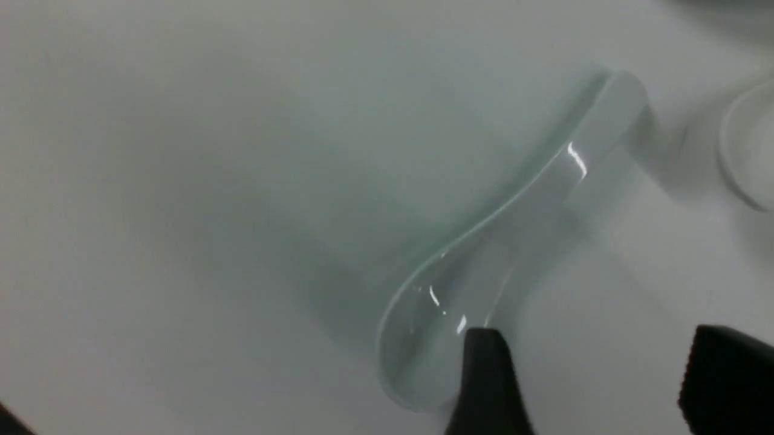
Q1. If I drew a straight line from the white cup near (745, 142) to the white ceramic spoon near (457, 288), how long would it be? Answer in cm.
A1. 12.4 cm

